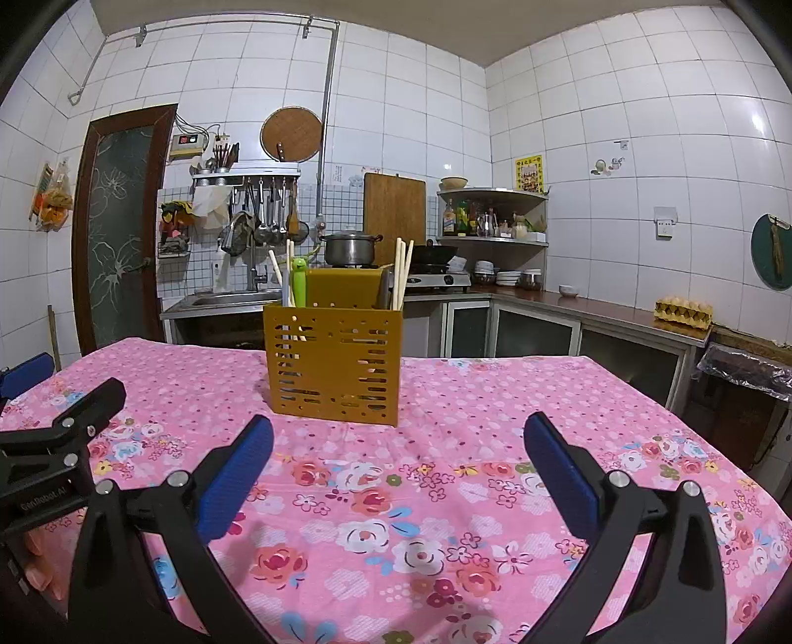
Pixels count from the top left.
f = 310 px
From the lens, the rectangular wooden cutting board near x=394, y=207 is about 1807 mm away.
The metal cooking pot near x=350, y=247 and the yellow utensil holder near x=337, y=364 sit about 1142 mm from each other.
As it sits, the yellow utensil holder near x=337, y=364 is 119 mm tall.
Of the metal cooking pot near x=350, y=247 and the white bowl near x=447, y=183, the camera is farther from the white bowl.
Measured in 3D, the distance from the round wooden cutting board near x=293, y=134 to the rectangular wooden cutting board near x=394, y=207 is 779 mm.
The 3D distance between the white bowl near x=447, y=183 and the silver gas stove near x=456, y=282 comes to 823 mm.
